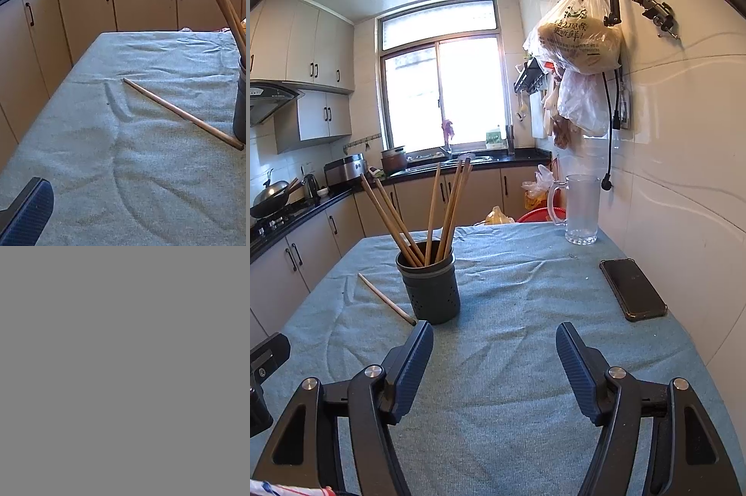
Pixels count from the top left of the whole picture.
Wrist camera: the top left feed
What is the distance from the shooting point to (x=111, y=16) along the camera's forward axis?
5.190 feet

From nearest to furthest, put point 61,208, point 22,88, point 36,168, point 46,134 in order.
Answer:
point 61,208 → point 36,168 → point 46,134 → point 22,88

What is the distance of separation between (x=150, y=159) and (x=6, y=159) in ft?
3.552

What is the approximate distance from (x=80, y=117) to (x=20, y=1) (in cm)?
109.0

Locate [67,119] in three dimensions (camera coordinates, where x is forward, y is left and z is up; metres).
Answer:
(0.418, 0.084, 0.005)

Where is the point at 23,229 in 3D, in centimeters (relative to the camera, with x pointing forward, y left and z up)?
(9.2, 3.7, -3.8)

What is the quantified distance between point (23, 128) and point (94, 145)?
1111 millimetres

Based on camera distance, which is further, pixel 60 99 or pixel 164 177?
pixel 60 99

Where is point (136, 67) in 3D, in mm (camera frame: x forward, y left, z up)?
(514, -24, 102)

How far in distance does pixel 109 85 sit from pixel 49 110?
0.111 meters

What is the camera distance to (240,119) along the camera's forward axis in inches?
12.57

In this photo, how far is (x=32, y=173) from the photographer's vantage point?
1.117ft

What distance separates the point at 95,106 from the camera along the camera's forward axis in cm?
43.3

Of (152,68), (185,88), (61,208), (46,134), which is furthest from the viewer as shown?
(152,68)

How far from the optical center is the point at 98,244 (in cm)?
25.7

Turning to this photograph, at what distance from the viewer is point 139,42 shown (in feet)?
1.963

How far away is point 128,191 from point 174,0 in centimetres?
137.9

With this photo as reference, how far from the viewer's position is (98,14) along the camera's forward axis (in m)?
1.589

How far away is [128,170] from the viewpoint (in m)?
0.327

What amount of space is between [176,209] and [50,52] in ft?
4.860

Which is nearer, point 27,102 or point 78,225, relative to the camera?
point 78,225

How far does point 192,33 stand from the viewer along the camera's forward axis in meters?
0.608
